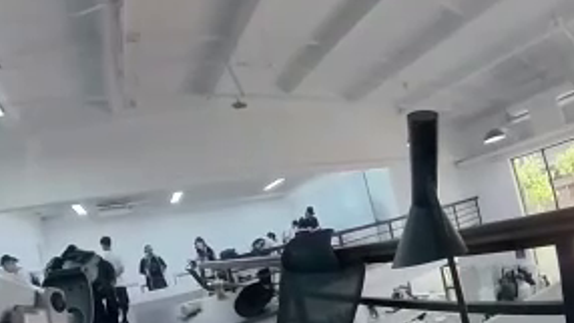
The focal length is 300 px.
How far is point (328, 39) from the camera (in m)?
4.22
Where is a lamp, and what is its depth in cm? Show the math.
Location: (430, 217)
Endpoints: (398, 247), (462, 239)
Size in the image = √((462 - 398)² + (247 - 239)²) = 64 px
Physical size ≈ 11.0 cm
Depth = focal length · physical size / size in the image = 300 · 11.0 / 64 = 51.6 cm
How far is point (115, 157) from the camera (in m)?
4.10
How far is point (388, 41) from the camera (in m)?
4.60
